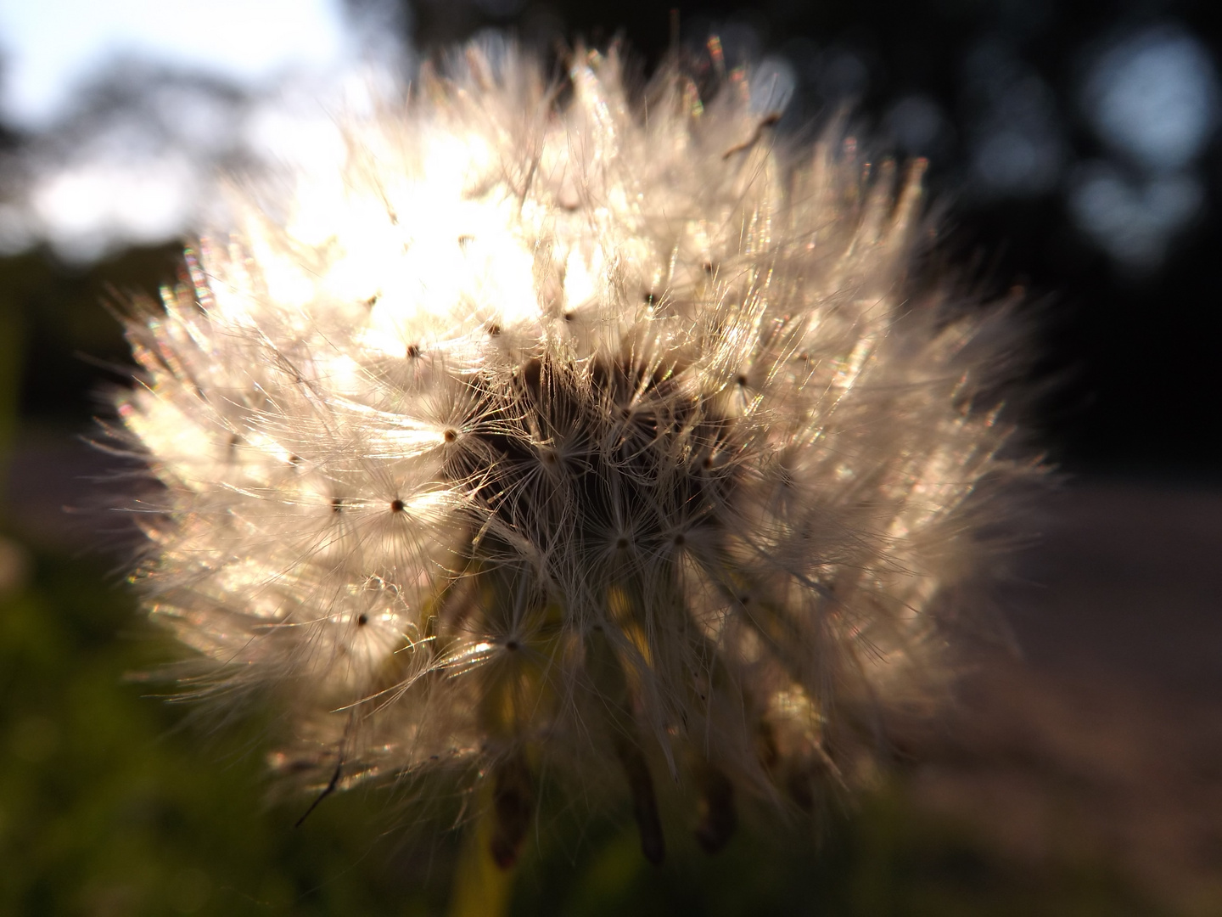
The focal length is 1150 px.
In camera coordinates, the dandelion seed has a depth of 54 millimetres.
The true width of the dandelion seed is 44 millimetres.
